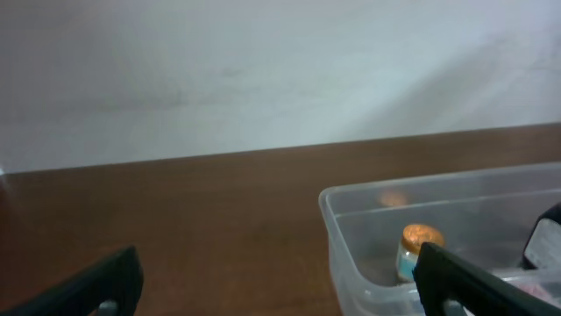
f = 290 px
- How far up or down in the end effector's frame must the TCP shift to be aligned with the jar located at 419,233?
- The up/down offset of the jar located at 419,233 from the tool axis, in the tool frame, is 4.9 inches down.
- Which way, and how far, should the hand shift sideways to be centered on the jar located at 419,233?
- For the jar located at 419,233: 5.6 inches to the right.
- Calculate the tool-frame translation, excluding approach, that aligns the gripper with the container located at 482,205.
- The in-plane displacement from the gripper axis to the container located at 482,205 amounts to 9.0 inches to the right and 4.6 inches down.
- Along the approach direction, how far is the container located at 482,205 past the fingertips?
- About 7.6 inches along the axis.
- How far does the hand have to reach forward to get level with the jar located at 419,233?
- Roughly 6.2 inches.
